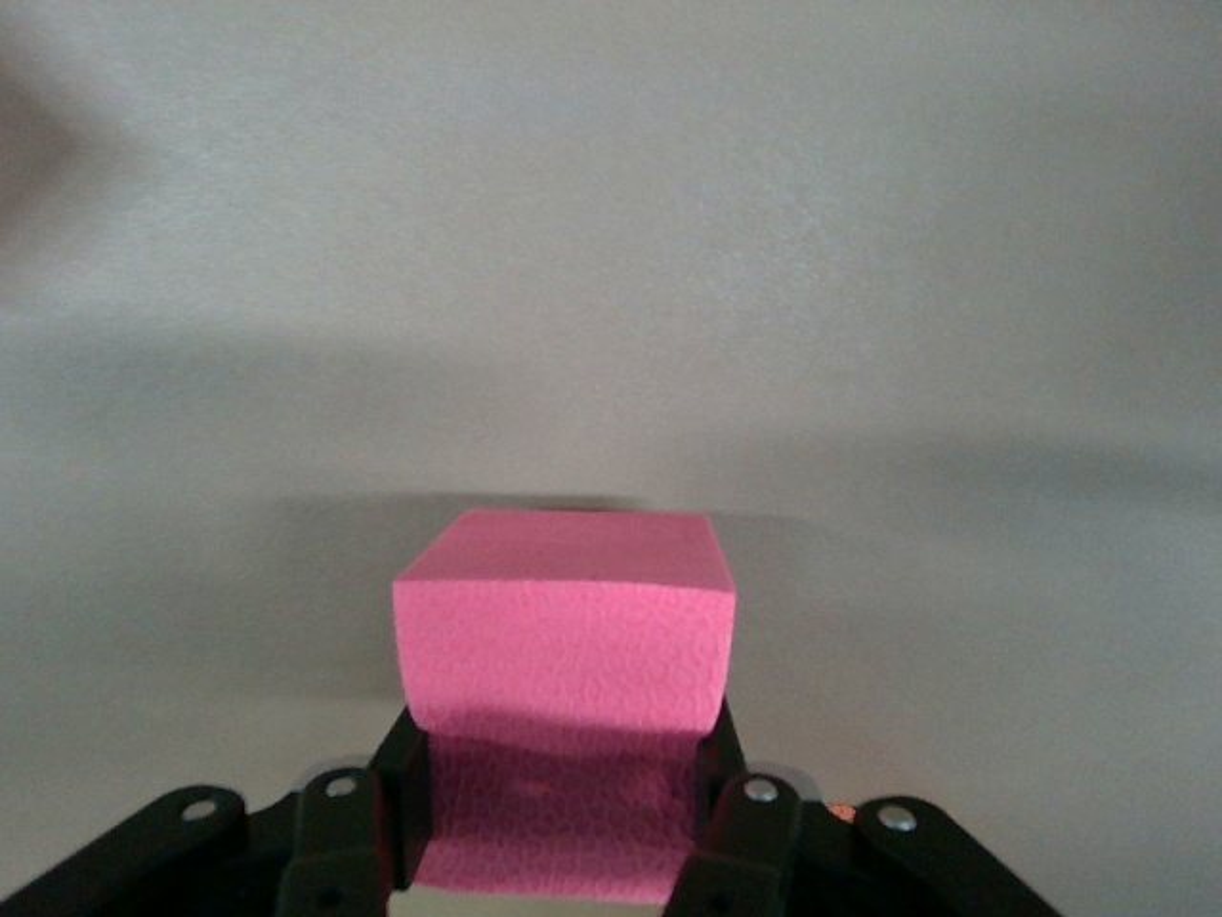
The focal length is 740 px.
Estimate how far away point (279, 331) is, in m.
0.206
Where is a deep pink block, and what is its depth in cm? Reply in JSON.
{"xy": [566, 635], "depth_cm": 12.9}
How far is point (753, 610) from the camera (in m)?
0.231
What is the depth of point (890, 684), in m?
0.239
